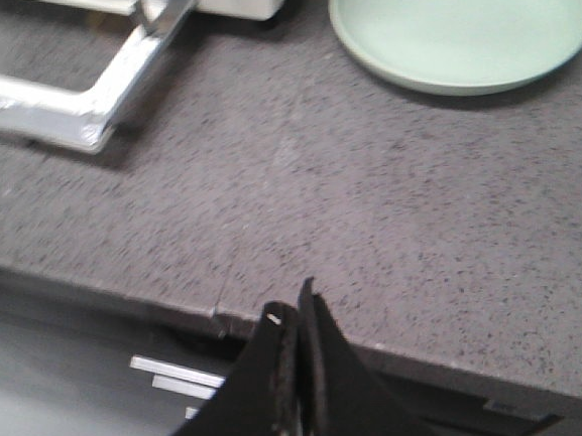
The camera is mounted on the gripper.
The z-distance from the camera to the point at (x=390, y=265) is 30.3 cm.
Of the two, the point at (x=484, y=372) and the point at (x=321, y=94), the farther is the point at (x=321, y=94).
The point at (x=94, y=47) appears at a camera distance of 43.2 cm.
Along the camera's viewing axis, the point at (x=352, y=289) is 29.6 cm out.
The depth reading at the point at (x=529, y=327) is 27.7 cm.
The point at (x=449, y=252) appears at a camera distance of 30.5 cm.
